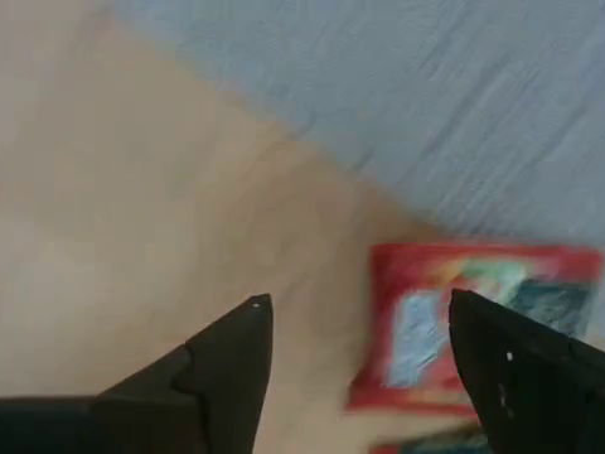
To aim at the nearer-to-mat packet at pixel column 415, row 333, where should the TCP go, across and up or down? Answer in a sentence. Jog 2.1 cm right and 2.1 cm down.
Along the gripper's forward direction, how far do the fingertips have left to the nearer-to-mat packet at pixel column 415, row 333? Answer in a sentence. That'd be 1.7 cm.
